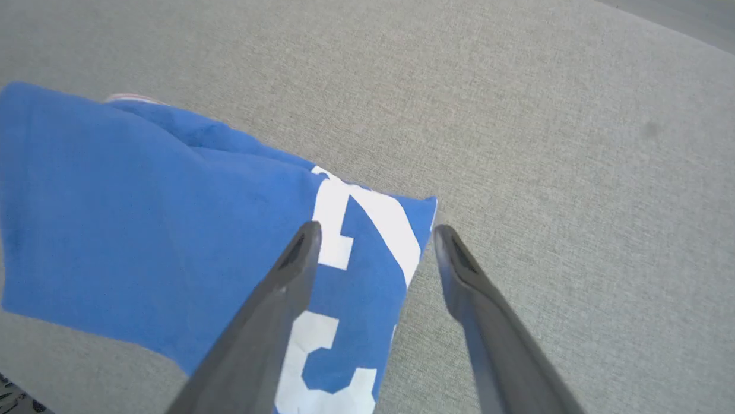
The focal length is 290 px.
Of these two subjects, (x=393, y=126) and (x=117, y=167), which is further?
(x=393, y=126)

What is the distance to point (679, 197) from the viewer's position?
194 mm

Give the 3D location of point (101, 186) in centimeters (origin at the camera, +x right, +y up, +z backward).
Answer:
(-13.0, 1.0, -13.9)

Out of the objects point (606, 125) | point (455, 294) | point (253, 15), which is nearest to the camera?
point (455, 294)

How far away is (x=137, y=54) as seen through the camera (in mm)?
225

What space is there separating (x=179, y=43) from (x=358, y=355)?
0.264m

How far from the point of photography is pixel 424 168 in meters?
0.197

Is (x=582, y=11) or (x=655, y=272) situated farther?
(x=582, y=11)

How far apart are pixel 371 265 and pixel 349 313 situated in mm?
24

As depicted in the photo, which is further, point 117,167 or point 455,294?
point 117,167

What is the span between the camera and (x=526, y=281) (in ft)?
0.583

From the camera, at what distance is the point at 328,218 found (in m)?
0.144

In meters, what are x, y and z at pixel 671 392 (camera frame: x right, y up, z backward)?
(0.179, -0.109, -0.163)

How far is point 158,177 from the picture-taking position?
0.140 m

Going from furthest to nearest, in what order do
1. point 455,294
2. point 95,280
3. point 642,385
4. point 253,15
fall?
point 253,15
point 642,385
point 95,280
point 455,294

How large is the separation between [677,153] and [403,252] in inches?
8.88

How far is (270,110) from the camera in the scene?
0.209 meters

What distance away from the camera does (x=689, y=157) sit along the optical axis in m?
0.204

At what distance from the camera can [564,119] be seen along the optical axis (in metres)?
0.209

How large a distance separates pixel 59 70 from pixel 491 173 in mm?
348

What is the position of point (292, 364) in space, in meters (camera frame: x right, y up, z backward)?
(-0.035, -0.073, -0.136)

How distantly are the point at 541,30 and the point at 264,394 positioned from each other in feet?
1.013

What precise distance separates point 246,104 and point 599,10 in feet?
1.051
